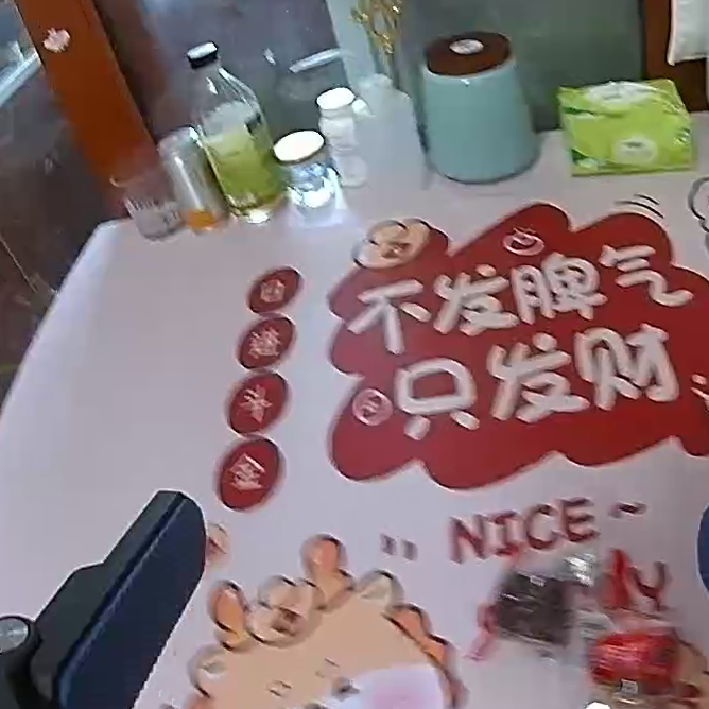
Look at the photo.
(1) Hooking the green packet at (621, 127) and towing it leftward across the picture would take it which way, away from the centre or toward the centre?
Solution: toward the centre
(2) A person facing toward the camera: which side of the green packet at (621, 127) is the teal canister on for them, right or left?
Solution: right
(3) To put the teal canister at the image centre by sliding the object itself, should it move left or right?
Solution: left
